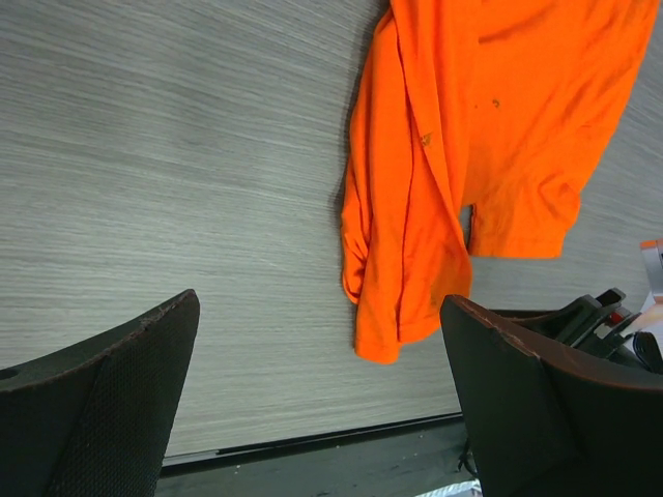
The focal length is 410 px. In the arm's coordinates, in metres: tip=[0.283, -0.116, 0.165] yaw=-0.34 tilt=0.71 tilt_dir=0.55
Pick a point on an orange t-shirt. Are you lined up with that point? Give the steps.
Orange t-shirt: pixel (491, 103)
Where the gripper would land if it went straight down: (217, 210)
Error right in the picture ≈ 0.245 m
Error up in the picture ≈ 0.070 m
Picture right, in the arm's axes = (cos(yaw), sin(yaw)) = (cos(-0.34), sin(-0.34)) = (0.943, -0.333)
Picture up, in the arm's axes = (-sin(yaw), cos(yaw)) = (0.333, 0.943)
Move = error right * picture right + error up * picture up = 0.245 * (0.943, -0.333) + 0.070 * (0.333, 0.943) = (0.254, -0.016) m
New position = tip + move = (0.283, -0.116) + (0.254, -0.016) = (0.537, -0.132) m
Length of the move = sqrt(0.254^2 + (-0.016)^2) = 0.255 m
Lined up (within 0.02 m)? 0.255 >= 0.02, so no
